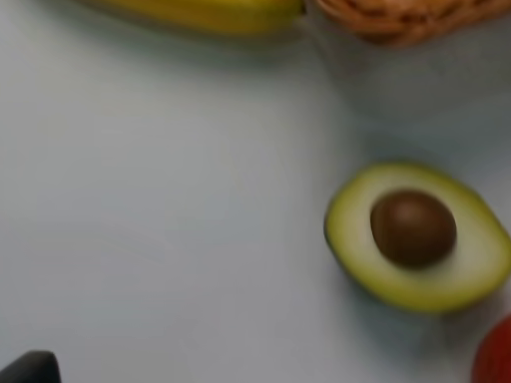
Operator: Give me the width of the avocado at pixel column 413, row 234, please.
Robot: Roughly 7.6cm.
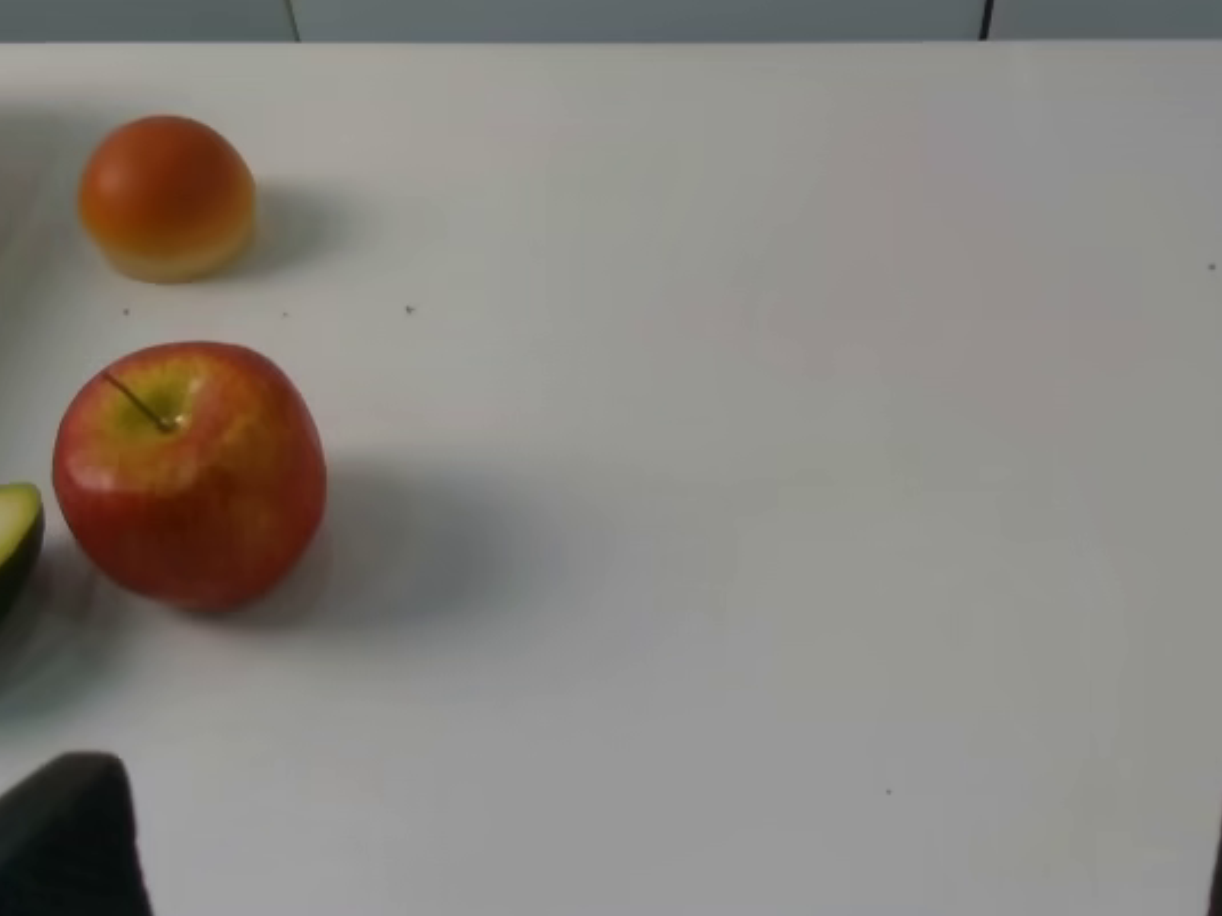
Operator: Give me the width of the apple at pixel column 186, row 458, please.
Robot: Roughly 7.4cm.
